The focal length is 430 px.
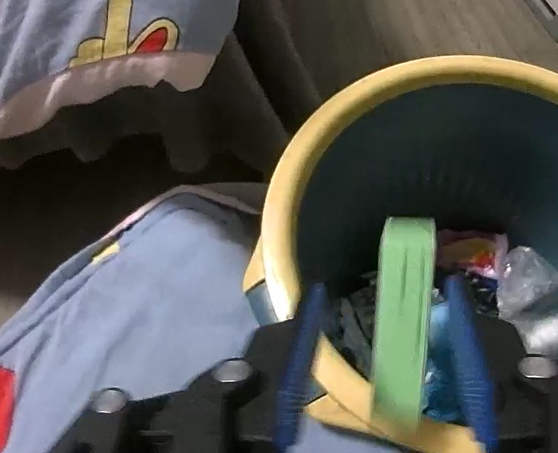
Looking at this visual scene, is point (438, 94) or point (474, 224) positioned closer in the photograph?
point (438, 94)

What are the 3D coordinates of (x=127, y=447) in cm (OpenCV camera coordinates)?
(-3.1, 4.1, 7.0)

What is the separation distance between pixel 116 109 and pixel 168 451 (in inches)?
15.36

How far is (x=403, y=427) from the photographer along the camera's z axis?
0.16 meters

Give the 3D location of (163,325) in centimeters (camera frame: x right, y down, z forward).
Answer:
(-7.0, 5.8, 24.1)

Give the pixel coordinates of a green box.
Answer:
(402, 321)

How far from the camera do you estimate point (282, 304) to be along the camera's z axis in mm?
202

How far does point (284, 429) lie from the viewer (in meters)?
0.07

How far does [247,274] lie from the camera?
22.4 centimetres

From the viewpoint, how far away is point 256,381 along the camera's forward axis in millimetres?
82

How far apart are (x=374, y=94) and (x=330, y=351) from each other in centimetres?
16.7

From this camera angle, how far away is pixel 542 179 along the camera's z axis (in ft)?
0.99

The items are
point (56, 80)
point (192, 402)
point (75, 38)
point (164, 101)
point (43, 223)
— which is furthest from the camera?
point (43, 223)

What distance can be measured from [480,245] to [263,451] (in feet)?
1.25

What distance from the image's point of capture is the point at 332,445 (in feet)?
0.62

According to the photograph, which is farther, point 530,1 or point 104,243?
point 530,1

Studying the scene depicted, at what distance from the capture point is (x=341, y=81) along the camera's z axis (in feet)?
2.13

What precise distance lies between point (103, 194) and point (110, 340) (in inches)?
17.10
